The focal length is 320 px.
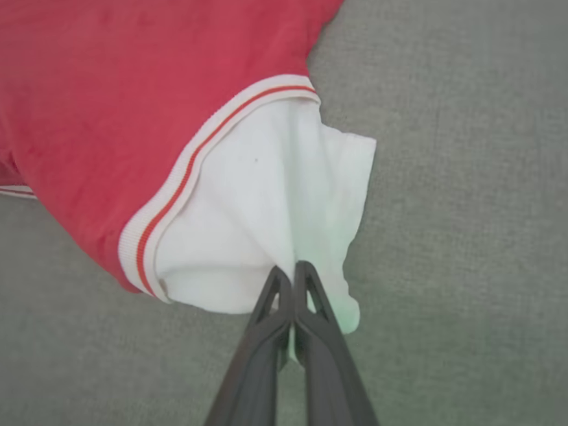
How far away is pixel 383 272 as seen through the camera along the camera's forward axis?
6.93 inches

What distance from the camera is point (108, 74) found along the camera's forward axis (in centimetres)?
20.5

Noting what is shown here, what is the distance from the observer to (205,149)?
156mm

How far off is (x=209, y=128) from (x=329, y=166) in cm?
6.4

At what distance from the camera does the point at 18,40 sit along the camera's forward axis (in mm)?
226

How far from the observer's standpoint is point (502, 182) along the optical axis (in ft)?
0.602

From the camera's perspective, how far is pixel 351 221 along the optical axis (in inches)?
6.58

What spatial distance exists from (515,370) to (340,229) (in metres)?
0.112

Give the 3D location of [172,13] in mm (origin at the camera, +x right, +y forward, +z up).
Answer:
(-76, 215, 136)

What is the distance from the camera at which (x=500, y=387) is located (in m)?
0.155

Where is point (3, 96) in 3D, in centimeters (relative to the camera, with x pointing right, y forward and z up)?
(-18.3, 20.2, 7.6)

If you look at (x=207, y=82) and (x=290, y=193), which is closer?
(x=290, y=193)

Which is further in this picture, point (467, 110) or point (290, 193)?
point (467, 110)

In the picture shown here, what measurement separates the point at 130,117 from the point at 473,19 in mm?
241

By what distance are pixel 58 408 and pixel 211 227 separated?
157mm

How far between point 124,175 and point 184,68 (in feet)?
0.255

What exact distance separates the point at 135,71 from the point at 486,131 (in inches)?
8.79

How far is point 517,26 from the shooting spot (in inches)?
8.48

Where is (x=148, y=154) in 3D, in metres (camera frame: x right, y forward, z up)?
(-0.074, 0.175, 0.032)

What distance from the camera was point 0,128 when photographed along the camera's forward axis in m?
0.195
